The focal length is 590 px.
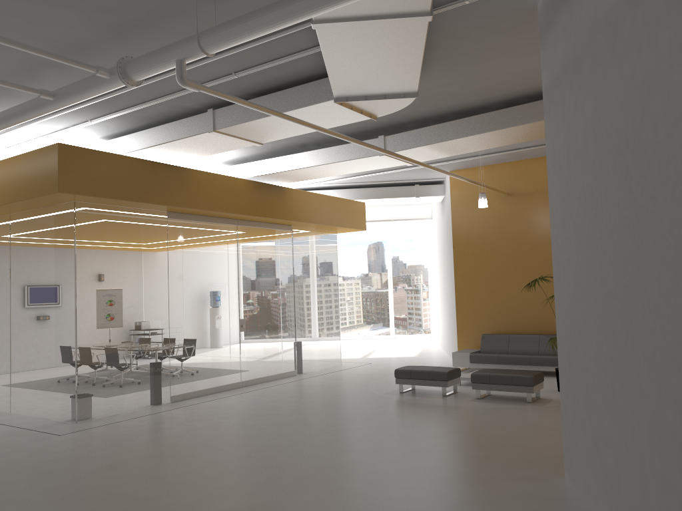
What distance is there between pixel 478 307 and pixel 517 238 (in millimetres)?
1766

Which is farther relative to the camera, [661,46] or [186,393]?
[186,393]

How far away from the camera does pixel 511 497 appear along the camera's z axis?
499 cm

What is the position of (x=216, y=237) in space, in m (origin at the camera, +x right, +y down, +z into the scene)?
(-2.35, -0.33, 11.18)

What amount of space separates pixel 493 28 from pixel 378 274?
52.1 ft

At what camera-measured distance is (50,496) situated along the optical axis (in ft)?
17.9

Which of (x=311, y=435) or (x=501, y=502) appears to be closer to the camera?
(x=501, y=502)

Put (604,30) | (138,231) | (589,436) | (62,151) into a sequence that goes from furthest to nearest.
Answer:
1. (138,231)
2. (62,151)
3. (589,436)
4. (604,30)

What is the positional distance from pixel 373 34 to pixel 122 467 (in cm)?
510

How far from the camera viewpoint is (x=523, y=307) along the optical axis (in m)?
12.7

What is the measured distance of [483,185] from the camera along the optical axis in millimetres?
11701

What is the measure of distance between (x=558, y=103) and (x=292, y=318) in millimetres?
8686

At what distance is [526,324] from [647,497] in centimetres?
919

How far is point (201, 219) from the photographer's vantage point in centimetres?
1088

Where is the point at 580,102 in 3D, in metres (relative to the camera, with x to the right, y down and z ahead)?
(1.88, -1.20, 4.63)

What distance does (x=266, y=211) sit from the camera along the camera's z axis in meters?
11.6

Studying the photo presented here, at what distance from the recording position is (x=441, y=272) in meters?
16.8

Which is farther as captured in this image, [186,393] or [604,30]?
[186,393]

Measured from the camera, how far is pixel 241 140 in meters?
8.76

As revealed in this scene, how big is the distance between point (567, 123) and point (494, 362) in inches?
305

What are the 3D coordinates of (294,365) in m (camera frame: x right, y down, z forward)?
(-1.02, 2.39, 12.82)

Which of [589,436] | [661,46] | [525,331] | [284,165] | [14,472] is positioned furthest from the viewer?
[525,331]

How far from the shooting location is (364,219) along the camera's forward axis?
1466 centimetres
